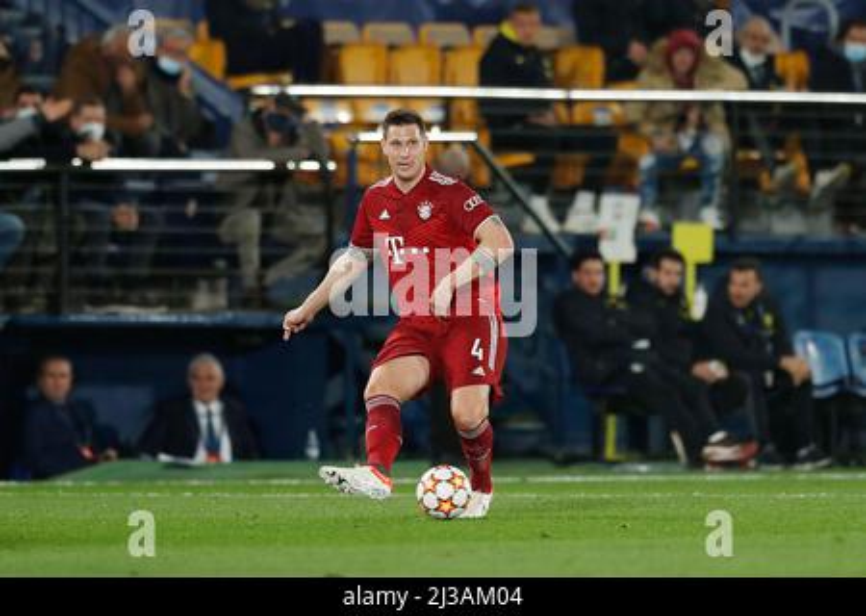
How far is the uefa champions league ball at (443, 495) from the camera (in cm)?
1222.7
